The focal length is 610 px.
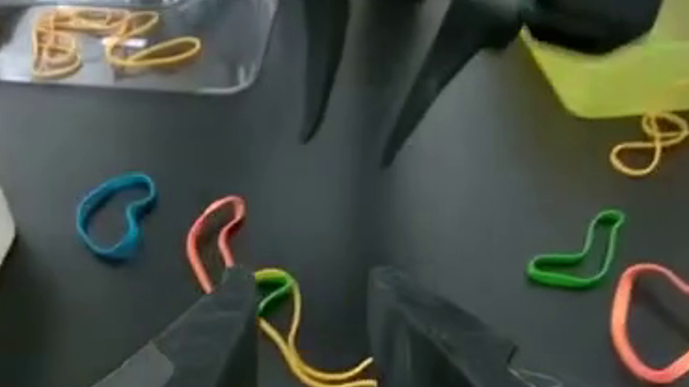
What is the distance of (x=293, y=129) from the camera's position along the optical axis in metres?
0.437

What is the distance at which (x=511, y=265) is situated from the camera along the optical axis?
0.368 metres

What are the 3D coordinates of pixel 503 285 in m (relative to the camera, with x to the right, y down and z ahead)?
(0.088, 0.052, 0.358)

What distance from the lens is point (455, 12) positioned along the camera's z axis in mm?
244

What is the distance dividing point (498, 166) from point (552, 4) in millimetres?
187

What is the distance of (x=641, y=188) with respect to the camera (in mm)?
410

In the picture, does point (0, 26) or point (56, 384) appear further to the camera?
point (0, 26)

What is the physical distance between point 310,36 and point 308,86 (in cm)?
2.1

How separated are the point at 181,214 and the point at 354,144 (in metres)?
0.131

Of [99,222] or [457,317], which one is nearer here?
[457,317]

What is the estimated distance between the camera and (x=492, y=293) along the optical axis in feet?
1.164

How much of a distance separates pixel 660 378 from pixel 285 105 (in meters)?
0.287

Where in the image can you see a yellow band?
[297,356]

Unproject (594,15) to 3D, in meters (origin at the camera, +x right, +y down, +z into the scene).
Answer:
(0.090, -0.065, 0.233)

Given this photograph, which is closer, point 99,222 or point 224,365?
point 224,365

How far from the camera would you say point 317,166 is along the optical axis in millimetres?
412

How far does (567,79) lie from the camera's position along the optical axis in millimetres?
449

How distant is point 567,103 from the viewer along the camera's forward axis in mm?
456
